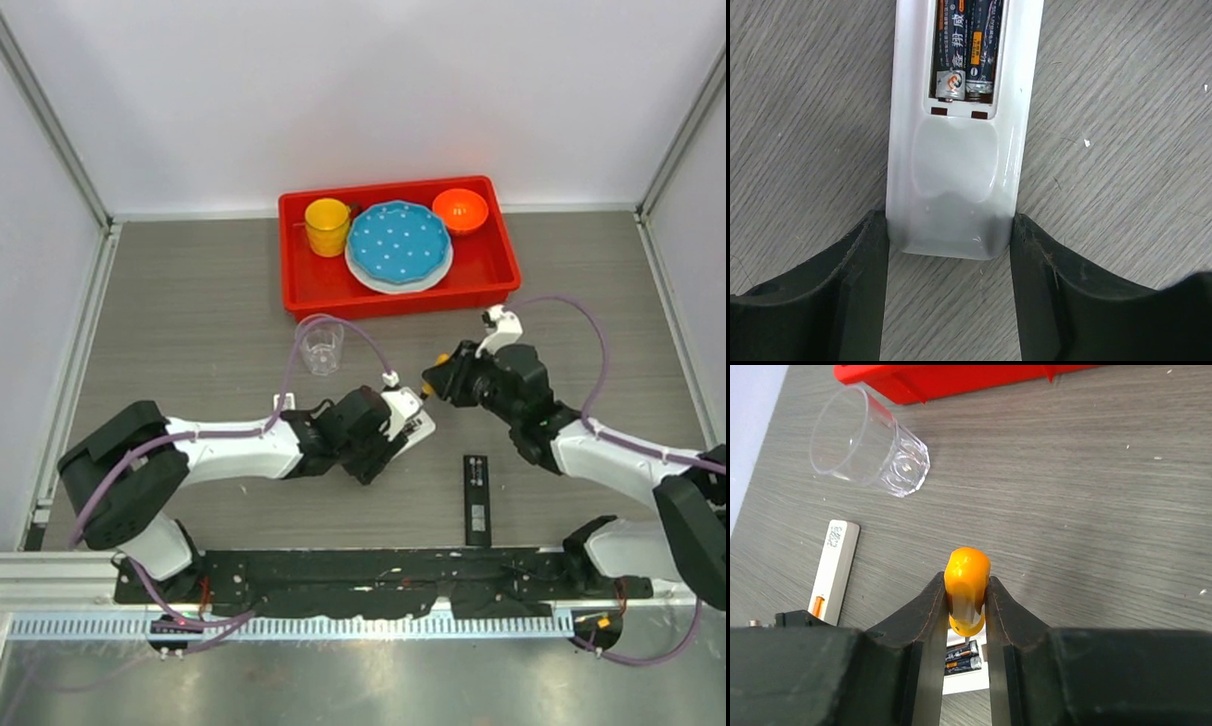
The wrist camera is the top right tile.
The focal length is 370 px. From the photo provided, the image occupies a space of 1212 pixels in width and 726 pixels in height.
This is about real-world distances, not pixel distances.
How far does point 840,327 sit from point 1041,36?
0.385ft

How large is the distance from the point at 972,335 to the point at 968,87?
0.111 meters

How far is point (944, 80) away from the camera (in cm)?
12.1

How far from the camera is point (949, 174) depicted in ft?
0.420

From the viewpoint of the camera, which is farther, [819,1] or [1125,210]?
[1125,210]

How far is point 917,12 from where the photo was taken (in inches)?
4.62

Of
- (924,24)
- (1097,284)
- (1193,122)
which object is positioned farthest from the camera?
(1193,122)

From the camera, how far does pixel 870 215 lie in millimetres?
141

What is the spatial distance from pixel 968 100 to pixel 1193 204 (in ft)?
0.348

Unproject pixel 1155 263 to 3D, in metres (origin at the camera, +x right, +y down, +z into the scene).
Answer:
(0.080, 0.036, 0.160)

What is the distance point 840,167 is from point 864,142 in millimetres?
15

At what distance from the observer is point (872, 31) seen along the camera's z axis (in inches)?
5.24

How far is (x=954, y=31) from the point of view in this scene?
117mm

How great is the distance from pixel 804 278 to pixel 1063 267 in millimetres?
61

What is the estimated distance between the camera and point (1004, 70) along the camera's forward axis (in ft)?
0.396

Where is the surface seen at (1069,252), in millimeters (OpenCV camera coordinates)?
(27, 20, 101)

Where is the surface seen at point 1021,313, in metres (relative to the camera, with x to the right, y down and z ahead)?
(0.018, 0.047, 0.131)

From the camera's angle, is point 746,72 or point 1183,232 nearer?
point 746,72

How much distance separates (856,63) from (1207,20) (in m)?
0.132

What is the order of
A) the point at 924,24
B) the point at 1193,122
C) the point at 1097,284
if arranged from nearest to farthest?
1. the point at 1097,284
2. the point at 924,24
3. the point at 1193,122

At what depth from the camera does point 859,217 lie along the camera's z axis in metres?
0.150

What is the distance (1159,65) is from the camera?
140 mm

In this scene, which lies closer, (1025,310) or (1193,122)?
(1025,310)
